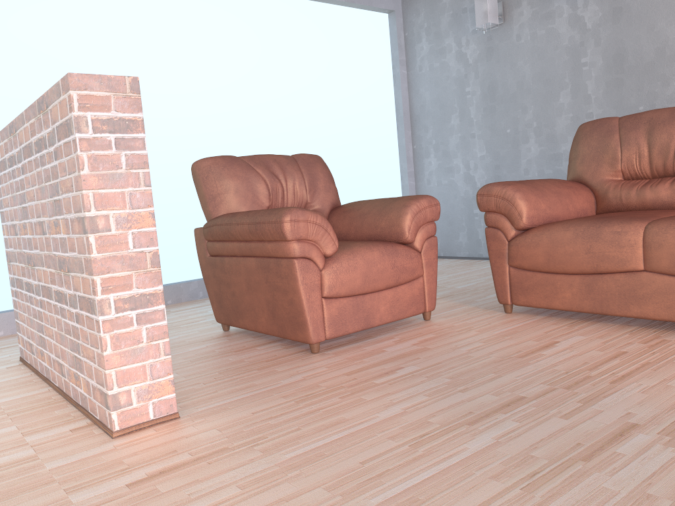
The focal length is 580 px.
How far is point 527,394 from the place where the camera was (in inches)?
70.0

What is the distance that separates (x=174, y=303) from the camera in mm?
4158

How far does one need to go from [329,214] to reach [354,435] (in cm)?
183

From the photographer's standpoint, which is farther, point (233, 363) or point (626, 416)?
point (233, 363)

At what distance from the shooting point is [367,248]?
2629 millimetres

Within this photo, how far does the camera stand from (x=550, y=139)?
14.7 feet

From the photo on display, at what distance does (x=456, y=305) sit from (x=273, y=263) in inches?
47.8

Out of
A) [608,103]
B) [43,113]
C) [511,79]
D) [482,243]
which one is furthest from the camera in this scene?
[482,243]

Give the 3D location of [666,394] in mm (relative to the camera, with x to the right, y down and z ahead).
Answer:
(950, 408, 1687)

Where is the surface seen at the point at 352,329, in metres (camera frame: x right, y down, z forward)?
(0.07, 0.33, 2.56)

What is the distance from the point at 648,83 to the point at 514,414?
3155 mm

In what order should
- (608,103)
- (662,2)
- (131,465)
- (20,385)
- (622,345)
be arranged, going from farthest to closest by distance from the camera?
(608,103) → (662,2) → (20,385) → (622,345) → (131,465)

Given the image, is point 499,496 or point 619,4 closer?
point 499,496

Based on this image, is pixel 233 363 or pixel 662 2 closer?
pixel 233 363

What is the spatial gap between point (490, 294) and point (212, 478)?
2.41 meters

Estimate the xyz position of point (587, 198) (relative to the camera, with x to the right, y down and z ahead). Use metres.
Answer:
(1.33, -0.29, 3.10)

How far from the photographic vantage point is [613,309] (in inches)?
96.9

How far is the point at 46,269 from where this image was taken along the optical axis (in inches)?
84.4

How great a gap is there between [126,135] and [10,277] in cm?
147

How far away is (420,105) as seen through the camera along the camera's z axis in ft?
17.9

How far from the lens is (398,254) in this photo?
2.71 metres

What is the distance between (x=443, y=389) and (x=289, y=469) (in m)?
0.67

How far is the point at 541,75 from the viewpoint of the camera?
176 inches
